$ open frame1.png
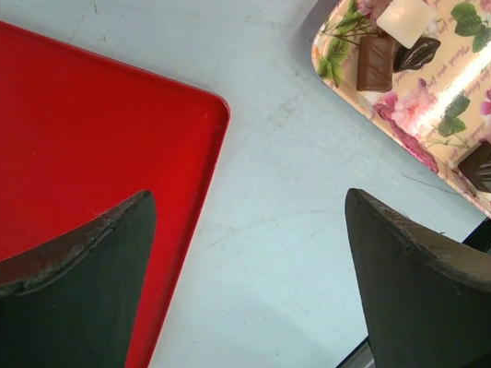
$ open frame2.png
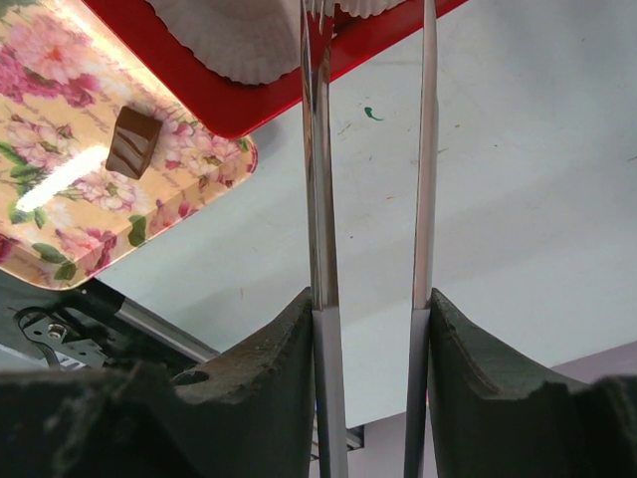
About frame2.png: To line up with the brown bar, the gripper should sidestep left.
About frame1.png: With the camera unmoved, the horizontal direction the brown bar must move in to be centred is left.
